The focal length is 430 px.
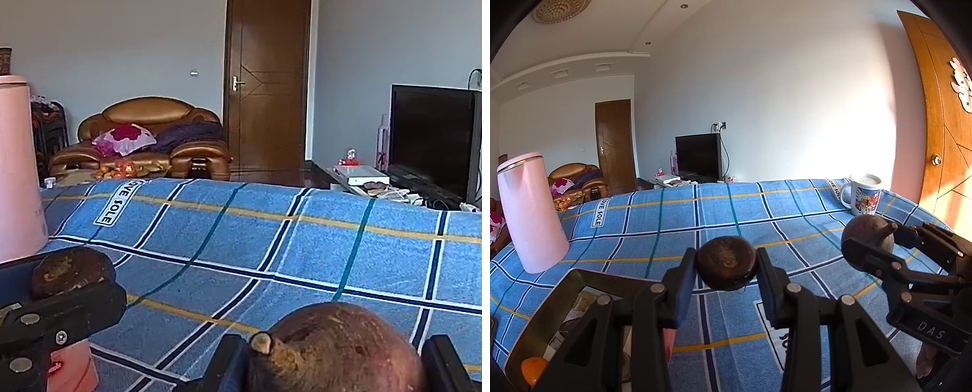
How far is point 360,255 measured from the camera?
390 millimetres

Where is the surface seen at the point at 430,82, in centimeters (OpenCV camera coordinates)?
(95.2, -60.8, 202.9)

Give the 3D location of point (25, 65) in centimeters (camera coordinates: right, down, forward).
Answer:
(-235.7, -139.9, 405.6)

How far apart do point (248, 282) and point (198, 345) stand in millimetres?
103

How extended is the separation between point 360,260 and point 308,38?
4377mm

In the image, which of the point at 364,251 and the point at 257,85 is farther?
the point at 257,85

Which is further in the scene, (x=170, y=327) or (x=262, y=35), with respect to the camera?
(x=262, y=35)

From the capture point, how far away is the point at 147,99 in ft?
12.920

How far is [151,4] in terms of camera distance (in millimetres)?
4067

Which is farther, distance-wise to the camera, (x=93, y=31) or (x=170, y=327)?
(x=93, y=31)

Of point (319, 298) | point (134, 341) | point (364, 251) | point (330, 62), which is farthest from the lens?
point (330, 62)

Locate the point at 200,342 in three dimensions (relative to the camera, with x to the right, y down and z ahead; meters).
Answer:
(-0.033, 0.106, 0.306)

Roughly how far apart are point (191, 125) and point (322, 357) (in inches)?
147.21

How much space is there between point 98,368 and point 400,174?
199.3 cm

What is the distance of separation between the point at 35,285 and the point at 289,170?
14.991 ft

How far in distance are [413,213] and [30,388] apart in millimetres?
390

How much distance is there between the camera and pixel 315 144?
4.496 m

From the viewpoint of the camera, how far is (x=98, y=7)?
4.011m

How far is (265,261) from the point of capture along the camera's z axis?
413 millimetres

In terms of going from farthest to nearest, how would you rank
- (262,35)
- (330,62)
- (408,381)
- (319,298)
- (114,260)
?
(262,35) > (330,62) > (114,260) > (319,298) > (408,381)

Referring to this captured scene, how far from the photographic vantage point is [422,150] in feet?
5.956

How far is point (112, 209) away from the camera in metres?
0.542

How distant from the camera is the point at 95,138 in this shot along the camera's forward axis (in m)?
3.682
